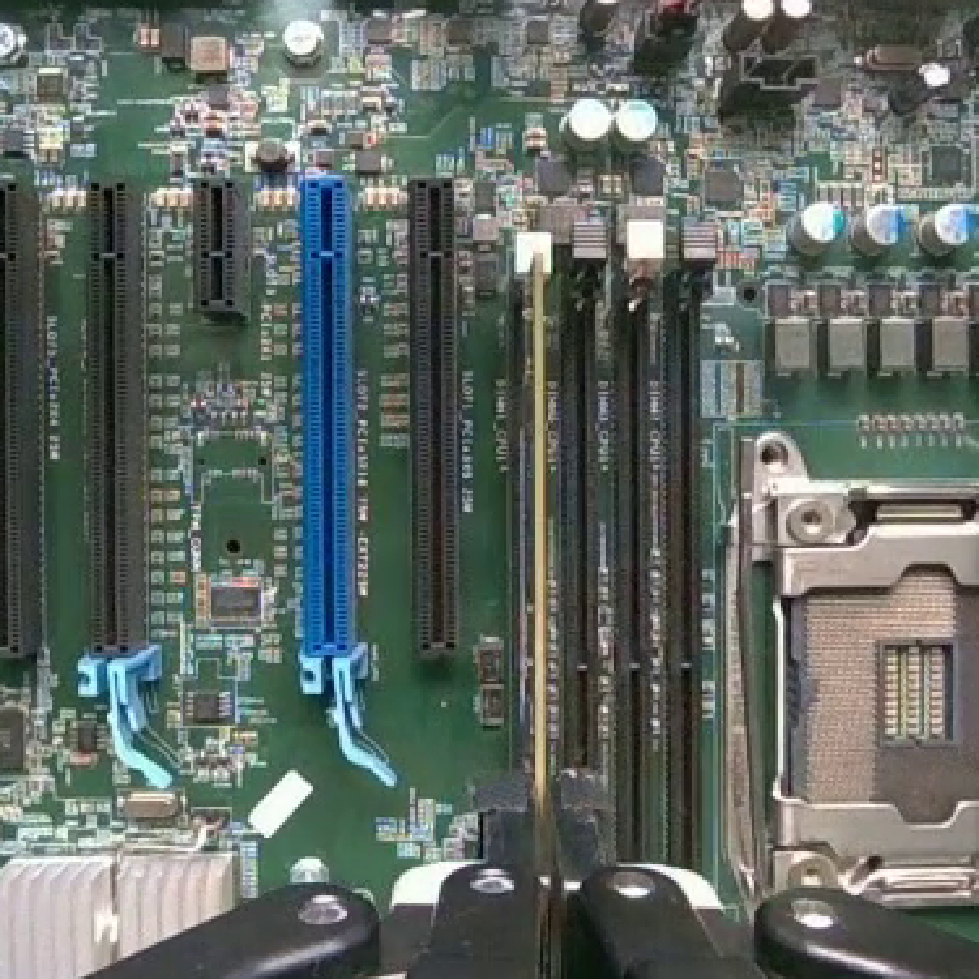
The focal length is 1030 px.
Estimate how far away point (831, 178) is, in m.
0.208
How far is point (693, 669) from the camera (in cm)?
20.3
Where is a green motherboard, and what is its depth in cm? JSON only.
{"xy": [228, 468], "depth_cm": 20.4}
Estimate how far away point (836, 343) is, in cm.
20.2
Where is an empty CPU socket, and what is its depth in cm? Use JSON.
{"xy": [917, 690], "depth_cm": 20.5}
